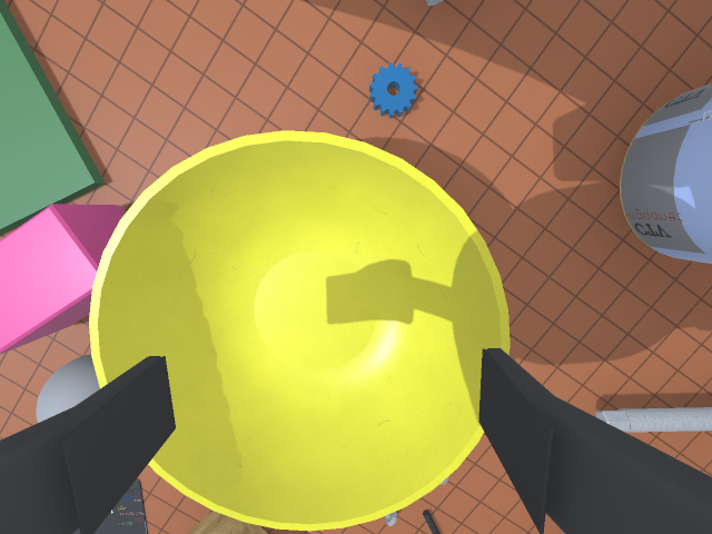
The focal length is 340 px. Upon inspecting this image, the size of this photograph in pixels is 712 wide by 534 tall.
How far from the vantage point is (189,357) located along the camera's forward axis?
0.15 metres

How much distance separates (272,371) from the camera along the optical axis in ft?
0.55

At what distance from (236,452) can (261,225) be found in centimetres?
9.7

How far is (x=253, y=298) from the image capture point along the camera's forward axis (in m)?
0.16

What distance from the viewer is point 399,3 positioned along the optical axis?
143 millimetres

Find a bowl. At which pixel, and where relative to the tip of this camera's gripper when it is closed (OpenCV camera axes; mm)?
(303, 327), offset (-17, -5, 69)

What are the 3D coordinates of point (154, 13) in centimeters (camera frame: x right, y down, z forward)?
(-8.6, -10.7, 14.5)

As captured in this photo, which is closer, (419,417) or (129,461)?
(129,461)

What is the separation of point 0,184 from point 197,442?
0.469 ft

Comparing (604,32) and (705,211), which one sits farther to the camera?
(604,32)

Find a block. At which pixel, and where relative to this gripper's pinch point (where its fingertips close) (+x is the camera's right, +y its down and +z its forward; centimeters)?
[51,269], offset (-10.3, -3.3, 3.1)

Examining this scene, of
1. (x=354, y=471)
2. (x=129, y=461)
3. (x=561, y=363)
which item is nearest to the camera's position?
(x=129, y=461)

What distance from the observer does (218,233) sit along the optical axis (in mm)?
142

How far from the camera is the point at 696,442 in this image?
0.18 metres

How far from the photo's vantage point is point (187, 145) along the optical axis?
0.506ft

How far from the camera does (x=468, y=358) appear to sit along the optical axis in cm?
13.3

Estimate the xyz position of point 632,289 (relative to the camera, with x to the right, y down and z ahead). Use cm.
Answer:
(13.1, 1.1, 16.3)

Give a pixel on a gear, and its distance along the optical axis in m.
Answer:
(396,81), 0.142 m

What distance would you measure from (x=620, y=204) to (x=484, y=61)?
0.291 feet

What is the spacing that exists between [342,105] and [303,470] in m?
0.16
